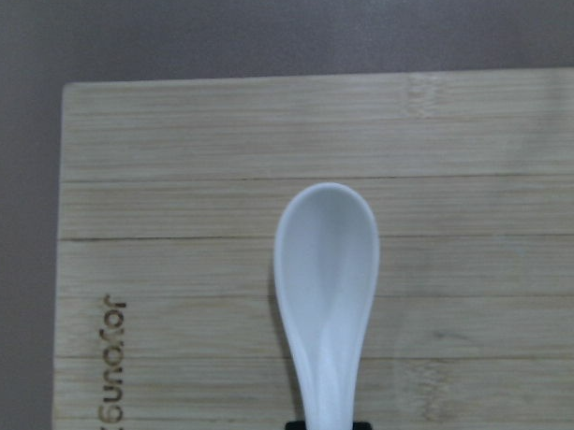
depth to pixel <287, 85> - 17.0cm
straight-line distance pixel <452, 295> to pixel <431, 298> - 0.8cm
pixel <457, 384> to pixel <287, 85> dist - 13.0cm
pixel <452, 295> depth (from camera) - 16.0cm
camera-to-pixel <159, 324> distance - 16.5cm
